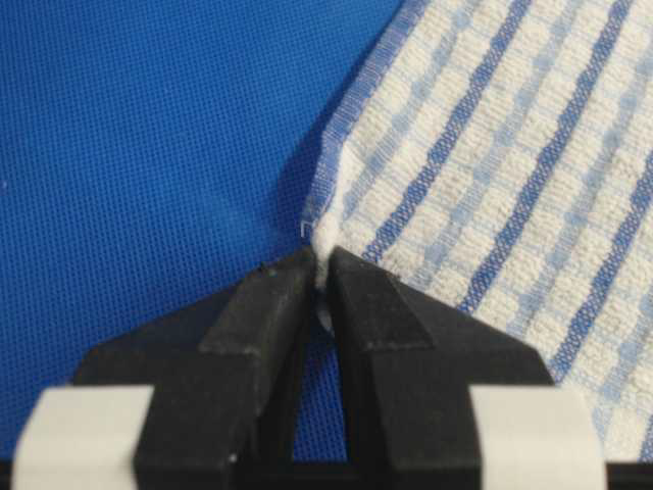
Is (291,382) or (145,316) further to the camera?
(145,316)

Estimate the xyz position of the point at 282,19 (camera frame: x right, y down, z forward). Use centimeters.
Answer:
(-1.0, -6.4, 18.8)

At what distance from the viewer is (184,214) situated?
0.569ft

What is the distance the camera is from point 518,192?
0.178 metres

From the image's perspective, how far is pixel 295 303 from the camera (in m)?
0.125

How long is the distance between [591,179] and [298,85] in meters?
0.086

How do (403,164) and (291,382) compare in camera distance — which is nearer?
(291,382)

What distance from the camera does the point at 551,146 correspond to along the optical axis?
0.600 ft

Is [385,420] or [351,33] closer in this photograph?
[385,420]

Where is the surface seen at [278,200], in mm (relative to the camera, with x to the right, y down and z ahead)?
(-10, -11, 175)

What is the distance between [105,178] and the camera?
17.5 centimetres

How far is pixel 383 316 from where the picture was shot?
0.108 meters

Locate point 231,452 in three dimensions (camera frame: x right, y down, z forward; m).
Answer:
(-0.010, 0.024, 0.075)

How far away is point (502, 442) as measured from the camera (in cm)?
7.1

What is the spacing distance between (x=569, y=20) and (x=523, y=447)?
161mm

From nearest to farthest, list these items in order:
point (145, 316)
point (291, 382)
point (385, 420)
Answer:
point (385, 420), point (291, 382), point (145, 316)

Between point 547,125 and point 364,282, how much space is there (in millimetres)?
90

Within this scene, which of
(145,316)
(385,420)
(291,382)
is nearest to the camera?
(385,420)

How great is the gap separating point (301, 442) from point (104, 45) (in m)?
0.122

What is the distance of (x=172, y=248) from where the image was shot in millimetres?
171

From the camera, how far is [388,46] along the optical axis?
0.600 feet
